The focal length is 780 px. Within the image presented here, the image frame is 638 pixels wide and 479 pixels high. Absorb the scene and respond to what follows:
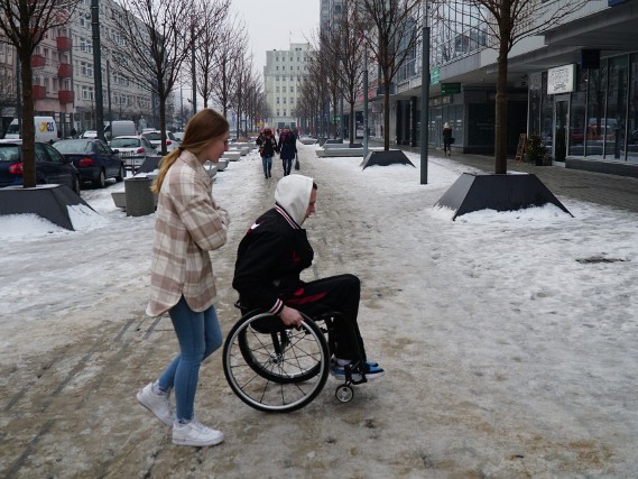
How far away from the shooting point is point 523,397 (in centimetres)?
471

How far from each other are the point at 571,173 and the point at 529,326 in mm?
18620

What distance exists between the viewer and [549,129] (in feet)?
96.1

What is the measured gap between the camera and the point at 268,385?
4.92 metres

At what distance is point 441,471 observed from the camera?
146 inches

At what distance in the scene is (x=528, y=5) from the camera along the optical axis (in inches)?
944

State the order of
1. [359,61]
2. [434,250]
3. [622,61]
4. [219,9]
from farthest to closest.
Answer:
[359,61]
[219,9]
[622,61]
[434,250]

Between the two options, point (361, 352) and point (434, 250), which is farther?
point (434, 250)

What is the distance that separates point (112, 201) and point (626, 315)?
43.5 feet

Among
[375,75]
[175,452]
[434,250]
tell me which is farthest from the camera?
[375,75]

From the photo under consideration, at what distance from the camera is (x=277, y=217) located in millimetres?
4309

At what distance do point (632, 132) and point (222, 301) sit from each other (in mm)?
17616

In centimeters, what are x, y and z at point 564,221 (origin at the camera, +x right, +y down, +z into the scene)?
(383, -28, 1209)

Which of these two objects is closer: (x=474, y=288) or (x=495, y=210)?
(x=474, y=288)

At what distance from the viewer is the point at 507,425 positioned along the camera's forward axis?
426cm

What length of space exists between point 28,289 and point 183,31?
17.7 meters

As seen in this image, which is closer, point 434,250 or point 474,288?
point 474,288

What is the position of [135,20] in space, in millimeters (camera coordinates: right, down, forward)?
(-5423, -6451, 23046)

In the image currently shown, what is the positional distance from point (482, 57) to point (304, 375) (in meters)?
25.9

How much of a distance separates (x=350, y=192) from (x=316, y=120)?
6040cm

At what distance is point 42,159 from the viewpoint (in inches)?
638

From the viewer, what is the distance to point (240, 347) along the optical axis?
4.78 metres

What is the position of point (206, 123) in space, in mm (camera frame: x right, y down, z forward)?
(-561, -578, 3906)
